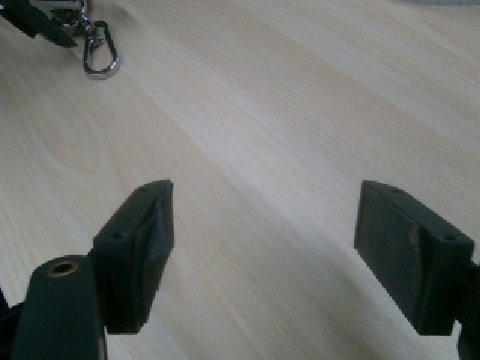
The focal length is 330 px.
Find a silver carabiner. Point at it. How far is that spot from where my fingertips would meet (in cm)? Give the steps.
Where the fingertips would meet: pixel (260, 198), depth ≈ 11.2 cm
Silver carabiner: pixel (96, 36), depth ≈ 20.5 cm
Ahead = object depth - fingertip depth = 20.5 - 11.2 = 9.3 cm
Right of the fingertips ≈ -9.6 cm
Down from the fingertips ≈ -9.7 cm
Total distance = √(ahead² + right² + down²) = √(9.3² + (-9.6)² + (-9.7)²) = 16.5 cm
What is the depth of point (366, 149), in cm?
14.6
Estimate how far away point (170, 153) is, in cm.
16.2
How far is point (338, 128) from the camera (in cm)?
15.3
